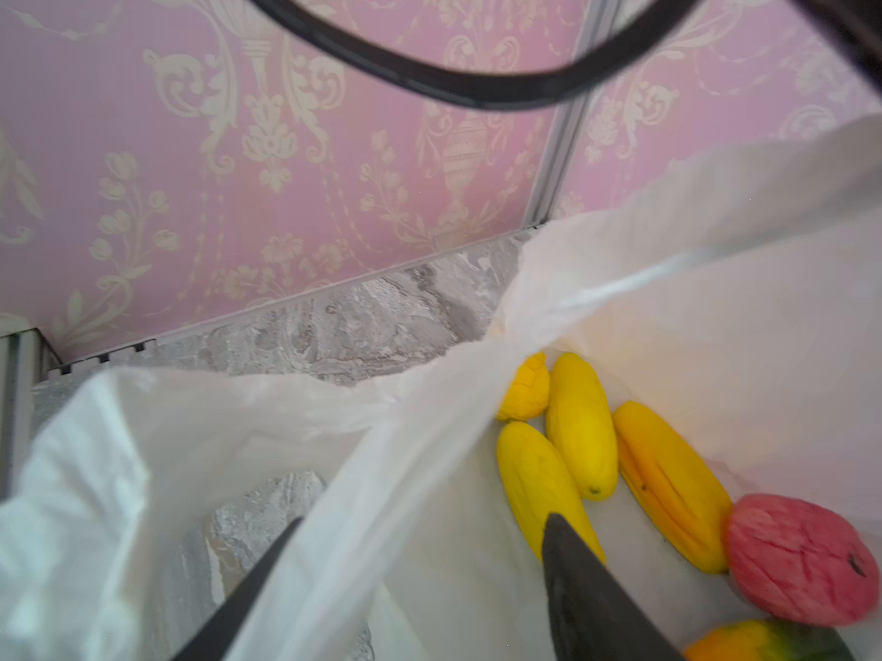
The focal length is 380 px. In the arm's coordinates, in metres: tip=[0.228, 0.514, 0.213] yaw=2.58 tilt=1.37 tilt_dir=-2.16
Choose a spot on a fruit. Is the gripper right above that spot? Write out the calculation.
Fruit: pixel (581, 427)
Where the gripper would land: below the image
Error right in the image ≈ 0.150 m
Error up in the image ≈ 0.156 m
Image right, in the arm's axes = (cos(yaw), sin(yaw)) = (cos(2.58), sin(2.58)) = (-0.846, 0.533)
Image up, in the arm's axes = (-sin(yaw), cos(yaw)) = (-0.533, -0.846)
Move = error right * image right + error up * image up = 0.150 * (-0.846, 0.533) + 0.156 * (-0.533, -0.846) = (-0.210, -0.052) m
Goal = tip + move = (0.228, 0.514) + (-0.210, -0.052) = (0.018, 0.462) m
Length of the move = sqrt((-0.210)^2 + (-0.052)^2) = 0.216 m
Lined up (within 0.02 m)? 0.216 >= 0.02, so no
